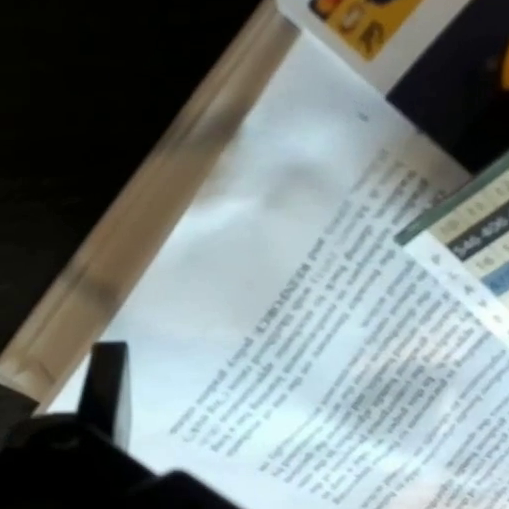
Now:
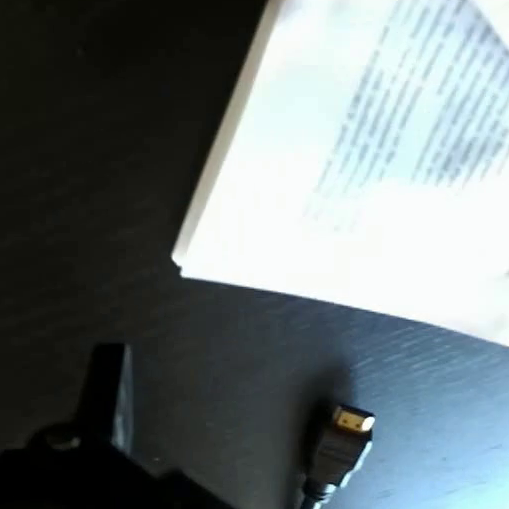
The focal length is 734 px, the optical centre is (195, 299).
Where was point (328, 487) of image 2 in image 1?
out of view
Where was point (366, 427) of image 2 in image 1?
out of view
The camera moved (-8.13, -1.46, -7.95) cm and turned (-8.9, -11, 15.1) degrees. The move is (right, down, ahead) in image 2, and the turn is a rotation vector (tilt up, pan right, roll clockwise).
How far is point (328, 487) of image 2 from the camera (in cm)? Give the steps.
Same point in image 1: out of view, so can't triangulate
Depth by eye ≈ 29.2 cm
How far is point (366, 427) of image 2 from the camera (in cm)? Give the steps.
Same point in image 1: out of view, so can't triangulate
Depth by eye ≈ 27.8 cm
